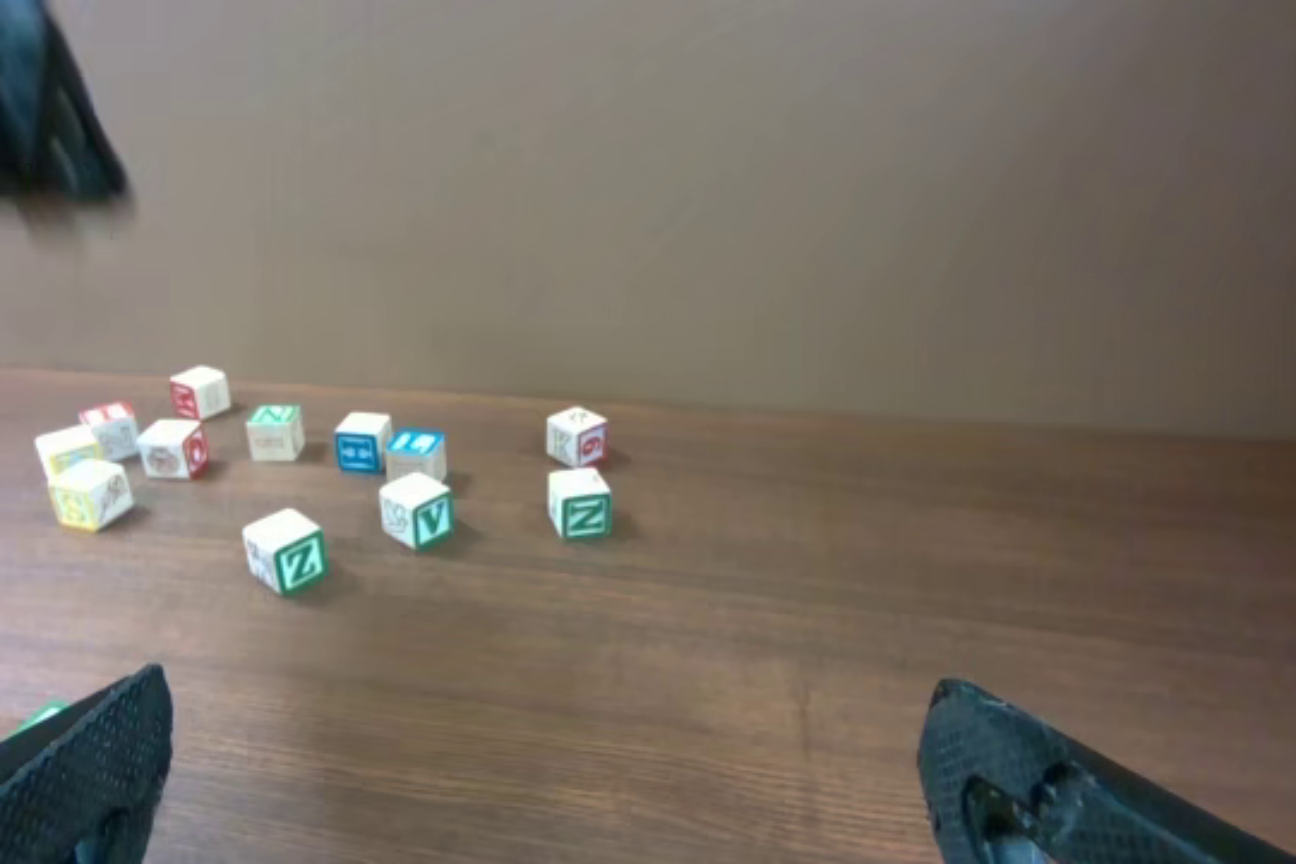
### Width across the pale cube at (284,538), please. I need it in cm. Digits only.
4.3

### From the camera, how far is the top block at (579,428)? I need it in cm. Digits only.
52.6

